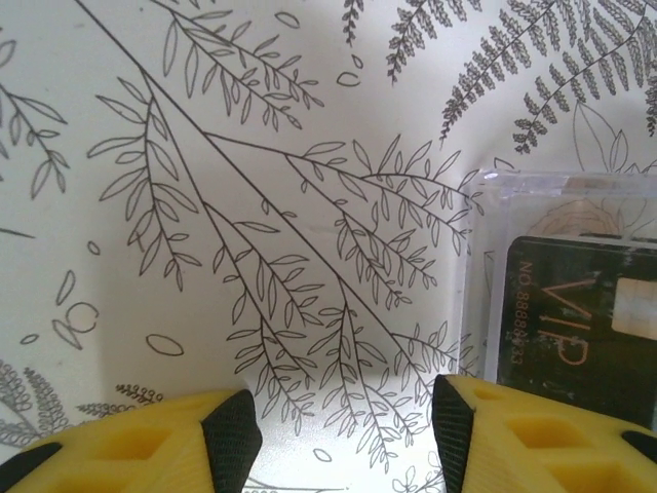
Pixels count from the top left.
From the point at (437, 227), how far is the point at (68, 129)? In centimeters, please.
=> 8.0 centimeters
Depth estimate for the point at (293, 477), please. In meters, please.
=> 0.097 meters
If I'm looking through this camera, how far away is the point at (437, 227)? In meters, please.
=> 0.098 meters
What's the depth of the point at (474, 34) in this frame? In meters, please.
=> 0.093 meters
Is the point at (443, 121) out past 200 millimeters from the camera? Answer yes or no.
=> No
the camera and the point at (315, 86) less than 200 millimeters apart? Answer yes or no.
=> Yes
